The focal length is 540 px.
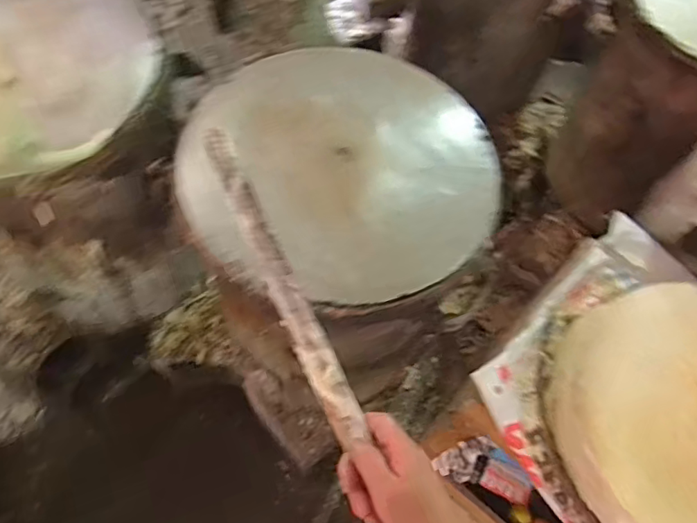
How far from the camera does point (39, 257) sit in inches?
30.32

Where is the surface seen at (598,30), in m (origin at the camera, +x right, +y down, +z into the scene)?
(0.476, -0.439, 1.021)

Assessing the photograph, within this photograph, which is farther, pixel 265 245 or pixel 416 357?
pixel 416 357

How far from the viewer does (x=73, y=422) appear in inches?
47.87

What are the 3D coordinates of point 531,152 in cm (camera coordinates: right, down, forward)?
(45.9, -27.4, 135.1)

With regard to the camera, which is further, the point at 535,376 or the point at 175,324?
the point at 175,324

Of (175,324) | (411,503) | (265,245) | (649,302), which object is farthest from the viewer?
(175,324)

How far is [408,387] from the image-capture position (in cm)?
121.5

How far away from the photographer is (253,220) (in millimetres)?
481

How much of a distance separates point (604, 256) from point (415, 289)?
41.3 centimetres

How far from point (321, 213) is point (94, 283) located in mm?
478

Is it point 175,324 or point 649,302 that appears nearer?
point 649,302

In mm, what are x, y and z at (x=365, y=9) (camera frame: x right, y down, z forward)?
(53, -793, 1692)

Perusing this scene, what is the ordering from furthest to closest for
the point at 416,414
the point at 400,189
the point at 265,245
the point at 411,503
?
the point at 416,414 > the point at 400,189 > the point at 265,245 > the point at 411,503

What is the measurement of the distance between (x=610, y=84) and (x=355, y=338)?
0.708 meters

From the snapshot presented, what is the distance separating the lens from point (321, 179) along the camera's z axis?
2.043 ft

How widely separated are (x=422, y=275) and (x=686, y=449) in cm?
39.7

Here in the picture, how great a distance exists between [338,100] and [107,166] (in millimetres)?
292

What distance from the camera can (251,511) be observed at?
114.6cm

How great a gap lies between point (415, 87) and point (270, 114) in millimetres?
207

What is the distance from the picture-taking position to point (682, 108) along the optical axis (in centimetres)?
89.7

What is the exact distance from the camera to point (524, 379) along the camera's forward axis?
2.429 ft

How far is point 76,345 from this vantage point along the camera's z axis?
1.230 metres
